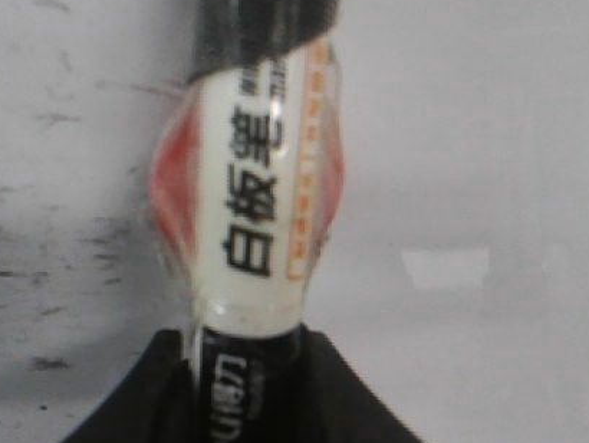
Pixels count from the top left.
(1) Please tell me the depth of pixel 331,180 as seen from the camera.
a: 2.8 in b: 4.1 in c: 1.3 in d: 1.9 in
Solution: b: 4.1 in
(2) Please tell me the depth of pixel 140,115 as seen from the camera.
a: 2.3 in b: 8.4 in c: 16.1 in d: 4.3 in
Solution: d: 4.3 in
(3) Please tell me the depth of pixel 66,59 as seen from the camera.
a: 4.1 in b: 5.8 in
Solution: a: 4.1 in
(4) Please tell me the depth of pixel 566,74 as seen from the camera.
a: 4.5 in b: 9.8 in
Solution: a: 4.5 in
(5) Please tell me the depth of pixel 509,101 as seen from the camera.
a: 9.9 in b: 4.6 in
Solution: b: 4.6 in
